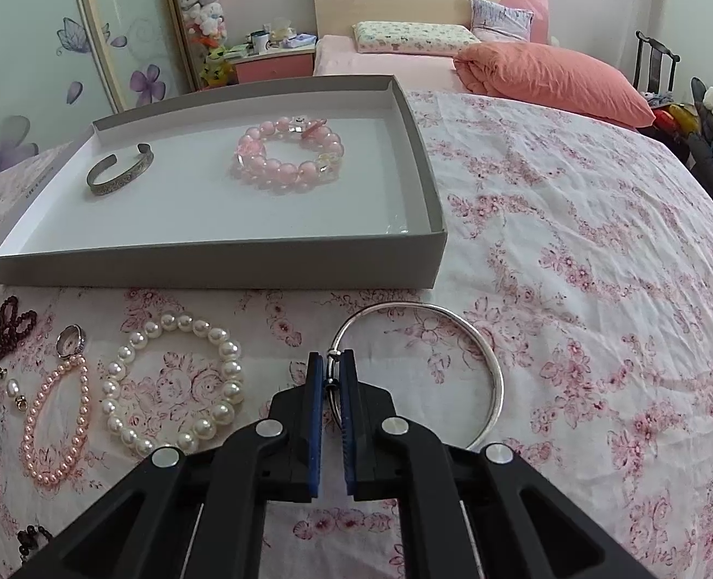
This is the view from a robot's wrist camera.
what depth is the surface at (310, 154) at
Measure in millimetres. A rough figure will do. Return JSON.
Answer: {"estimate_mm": 219}
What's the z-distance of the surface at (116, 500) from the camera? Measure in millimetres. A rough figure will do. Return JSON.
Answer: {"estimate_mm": 43}
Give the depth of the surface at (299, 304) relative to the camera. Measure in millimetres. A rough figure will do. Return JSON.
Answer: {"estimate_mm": 148}
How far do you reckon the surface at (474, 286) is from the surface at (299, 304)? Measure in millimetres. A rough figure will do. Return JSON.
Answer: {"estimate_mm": 82}
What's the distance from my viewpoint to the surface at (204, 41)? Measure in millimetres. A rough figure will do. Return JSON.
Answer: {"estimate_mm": 1418}
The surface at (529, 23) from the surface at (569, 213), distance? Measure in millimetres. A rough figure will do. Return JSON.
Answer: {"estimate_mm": 2176}
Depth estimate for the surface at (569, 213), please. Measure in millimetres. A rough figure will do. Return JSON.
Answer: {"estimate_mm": 187}
